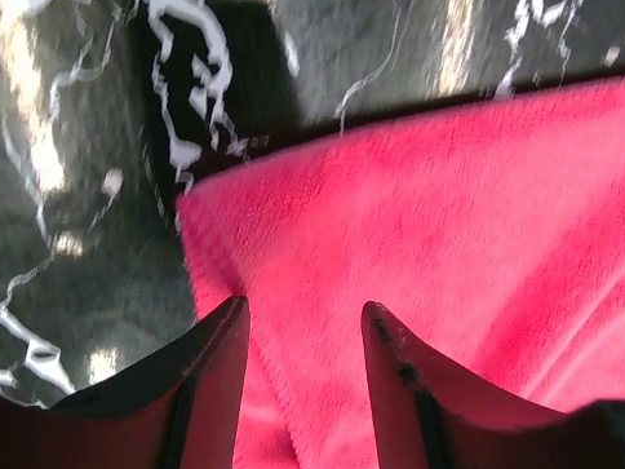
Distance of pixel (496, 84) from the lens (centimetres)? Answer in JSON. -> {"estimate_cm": 15}
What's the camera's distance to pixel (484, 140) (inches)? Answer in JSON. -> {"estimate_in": 6}
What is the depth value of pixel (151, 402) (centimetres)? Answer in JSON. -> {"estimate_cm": 7}
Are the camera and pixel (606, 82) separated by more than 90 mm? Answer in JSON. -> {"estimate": true}
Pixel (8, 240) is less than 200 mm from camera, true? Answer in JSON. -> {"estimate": true}
